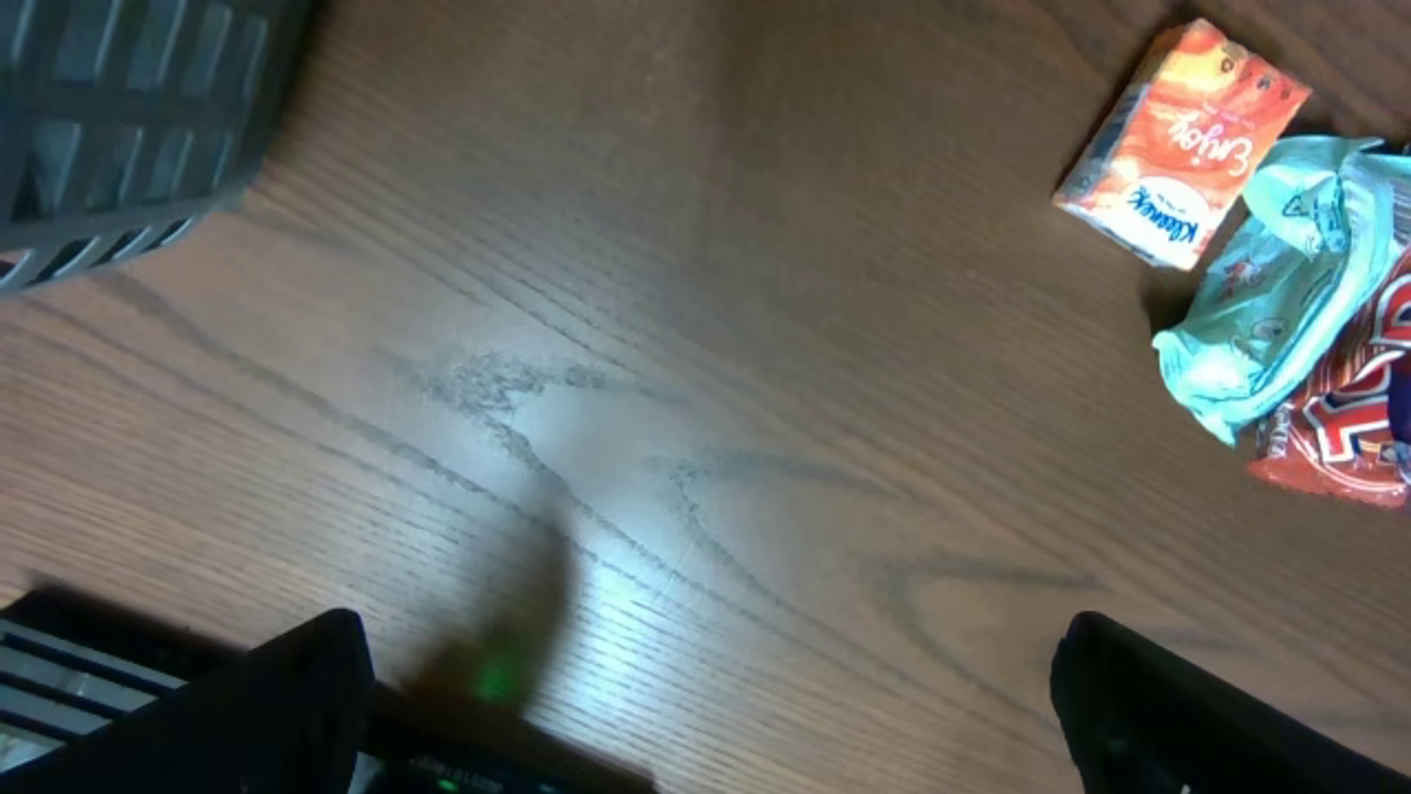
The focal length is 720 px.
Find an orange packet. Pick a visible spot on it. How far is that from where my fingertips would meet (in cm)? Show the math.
Where the fingertips would meet: pixel (703, 651), depth: about 9.5 cm
Orange packet: pixel (1207, 106), depth: about 25.2 cm
Ahead = object depth - fingertip depth = 25.2 - 9.5 = 15.7 cm
Right of the fingertips: about 17.8 cm
Down from the fingertips: about -13.7 cm
Straight-line distance = sqrt(ahead^2 + right^2 + down^2) = sqrt(15.7^2 + 17.8^2 + (-13.7)^2) = 27.4 cm
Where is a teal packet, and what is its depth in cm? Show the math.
Pixel: (1301, 267)
Edge pixels: (1228, 243), (1346, 320)
Size in pixels = sqrt((1346 - 1228)^2 + (320 - 243)^2) = 141 px
Physical size: about 5.2 cm
Depth = focal length * physical size / size in pixels = 720 * 5.2 / 141 = 26.6 cm
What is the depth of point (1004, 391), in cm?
31.1
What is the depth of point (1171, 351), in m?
0.280
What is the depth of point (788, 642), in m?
0.343
